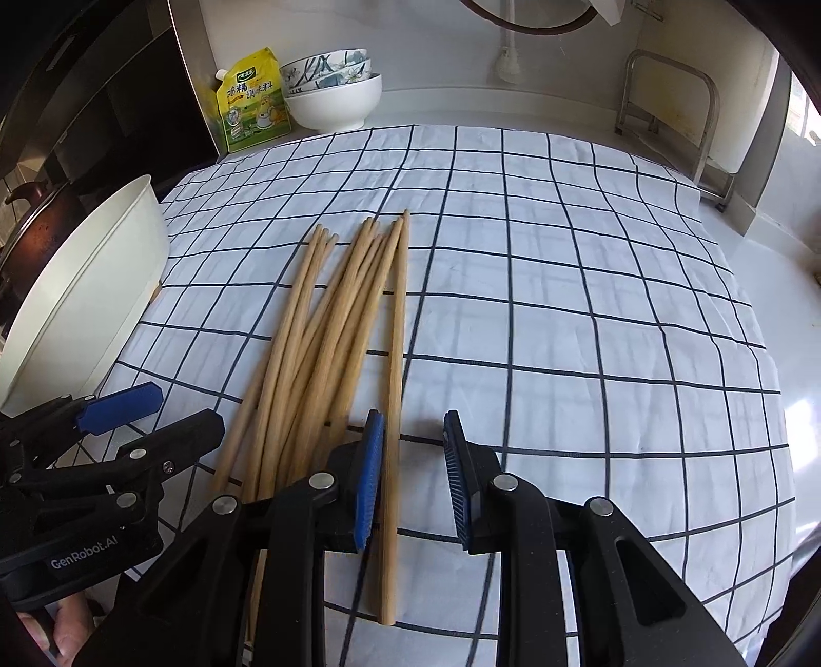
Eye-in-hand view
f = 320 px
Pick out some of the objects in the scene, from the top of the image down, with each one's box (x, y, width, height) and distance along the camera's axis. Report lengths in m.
1. white bowl: [285, 73, 97, 60], 0.300 m
2. wooden chopstick: [379, 210, 31, 415], 0.113 m

